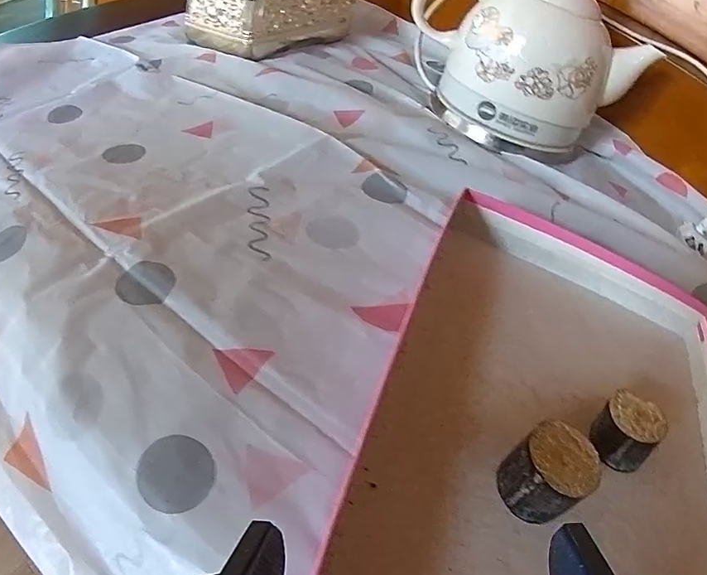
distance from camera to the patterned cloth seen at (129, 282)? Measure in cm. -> 22.9 cm
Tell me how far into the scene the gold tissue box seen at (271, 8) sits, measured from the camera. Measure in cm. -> 46.0 cm
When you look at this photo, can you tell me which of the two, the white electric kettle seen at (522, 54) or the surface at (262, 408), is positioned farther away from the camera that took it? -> the white electric kettle seen at (522, 54)
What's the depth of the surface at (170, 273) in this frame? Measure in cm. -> 23.9 cm
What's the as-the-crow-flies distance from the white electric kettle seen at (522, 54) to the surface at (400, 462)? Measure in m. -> 0.348 m
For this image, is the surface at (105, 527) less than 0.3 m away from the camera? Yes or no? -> yes
